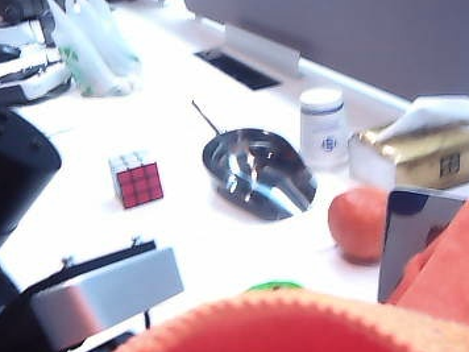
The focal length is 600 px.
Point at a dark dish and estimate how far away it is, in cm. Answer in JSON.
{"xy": [257, 172], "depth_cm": 76.3}
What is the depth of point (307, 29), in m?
1.13
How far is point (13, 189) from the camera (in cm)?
28.9
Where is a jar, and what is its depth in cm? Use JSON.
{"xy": [322, 124], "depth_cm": 77.0}
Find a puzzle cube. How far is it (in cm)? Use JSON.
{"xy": [136, 179], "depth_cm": 77.8}
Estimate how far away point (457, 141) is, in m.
0.68
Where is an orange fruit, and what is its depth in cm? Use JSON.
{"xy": [356, 222], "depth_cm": 57.7}
